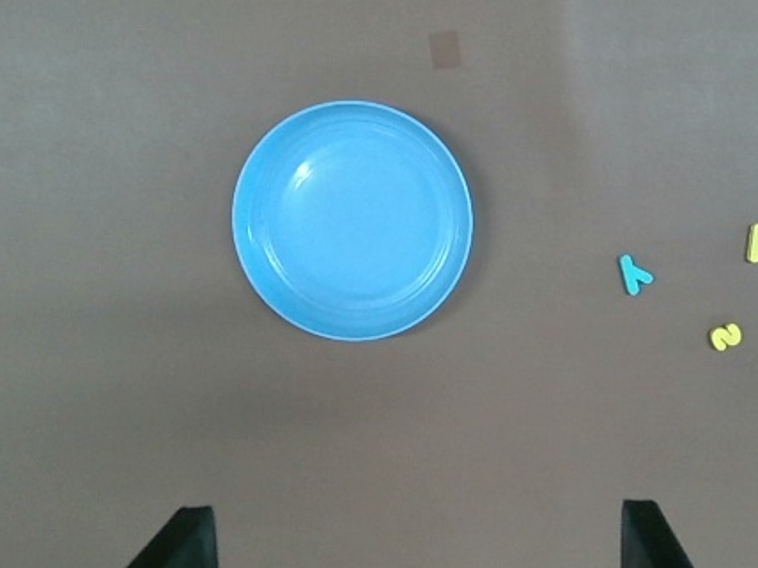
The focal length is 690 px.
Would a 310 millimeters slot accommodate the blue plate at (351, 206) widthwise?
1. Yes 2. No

1. Yes

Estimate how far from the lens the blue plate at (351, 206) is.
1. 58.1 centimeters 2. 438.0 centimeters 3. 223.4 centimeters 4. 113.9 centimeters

1. 58.1 centimeters

